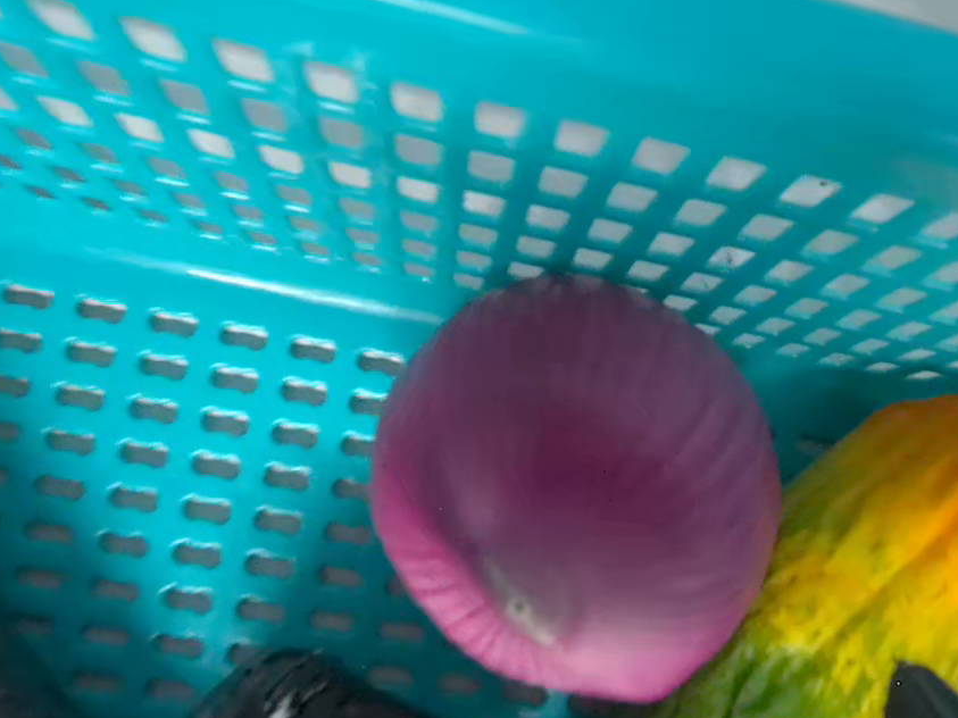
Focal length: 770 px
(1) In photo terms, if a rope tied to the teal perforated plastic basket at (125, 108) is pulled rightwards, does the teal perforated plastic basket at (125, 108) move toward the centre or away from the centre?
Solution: Toward the centre
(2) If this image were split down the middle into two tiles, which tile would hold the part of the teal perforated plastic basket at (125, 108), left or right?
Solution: Left
